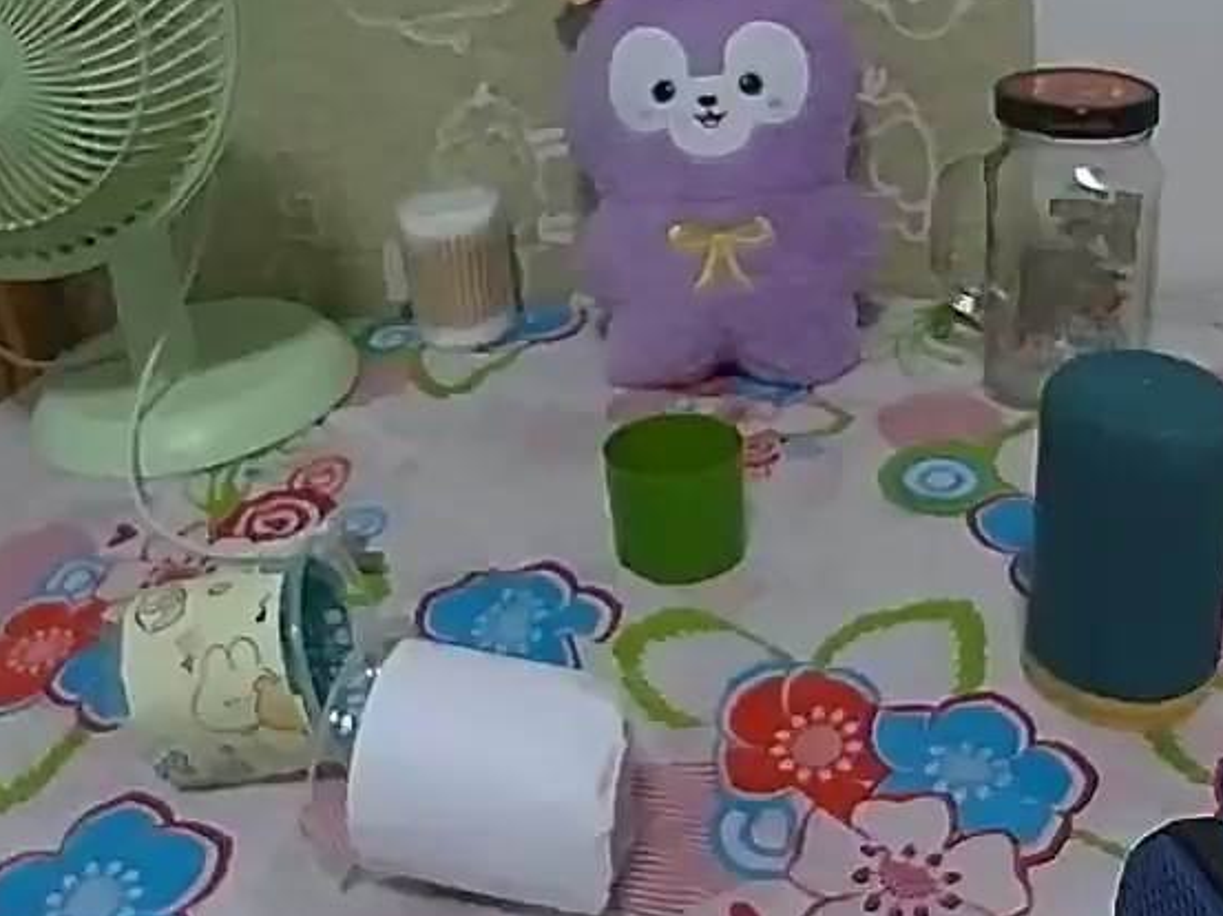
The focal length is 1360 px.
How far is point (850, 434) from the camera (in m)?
0.576
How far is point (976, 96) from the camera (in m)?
0.650
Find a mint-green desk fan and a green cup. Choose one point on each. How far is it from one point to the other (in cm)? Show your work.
Mint-green desk fan: at (1, 18), depth ≈ 48.1 cm
Green cup: at (675, 467), depth ≈ 51.4 cm
Difference across the image ≈ 31.3 cm
Depth difference = 51.4 - 48.1 = 3.3 cm
Total distance = √(difference across the image² + depth difference²) = √(31.3² + 3.3²) = 31.5 cm
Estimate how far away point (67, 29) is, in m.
0.488
